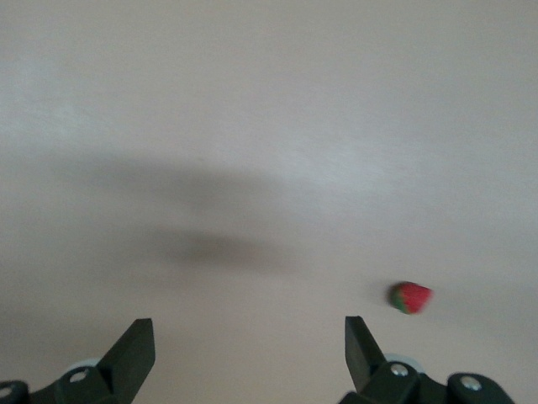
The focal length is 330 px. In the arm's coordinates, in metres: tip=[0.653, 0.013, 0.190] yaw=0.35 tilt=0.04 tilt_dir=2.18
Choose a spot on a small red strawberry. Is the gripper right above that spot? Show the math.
Small red strawberry: pixel (409, 298)
Spot straight below the gripper: (261, 243)
Offset right in the picture ≈ 0.160 m
Offset up in the picture ≈ -0.058 m
Picture right, in the arm's axes = (cos(yaw), sin(yaw)) = (cos(0.35), sin(0.35)) = (0.939, 0.343)
Picture up, in the arm's axes = (-sin(yaw), cos(yaw)) = (-0.343, 0.939)
Move = offset right × picture right + offset up × picture up = 0.160 × (0.939, 0.343) + (-0.058) × (-0.343, 0.939) = (0.170, 0.000) m
Target = tip + move = (0.653, 0.013) + (0.170, 0.000) = (0.823, 0.013) m
Length of the move = √(0.170² + 0.000²) = 0.170 m
Lined up (within 0.02 m)? 0.170 ≥ 0.02, so no
